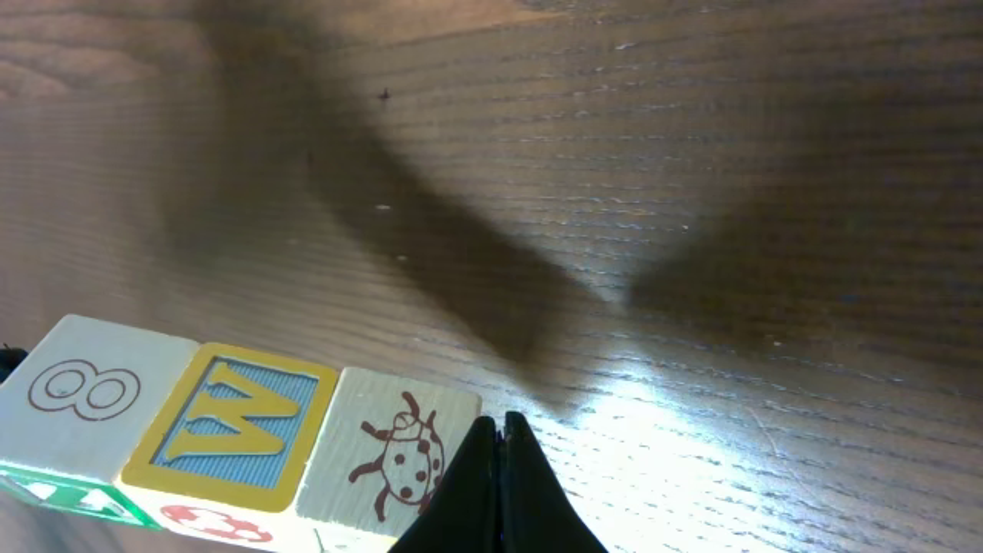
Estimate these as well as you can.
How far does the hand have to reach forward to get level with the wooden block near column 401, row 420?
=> 0.9 cm.
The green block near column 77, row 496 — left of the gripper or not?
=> Yep.
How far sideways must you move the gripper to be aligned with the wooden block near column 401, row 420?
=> 1.7 cm left.
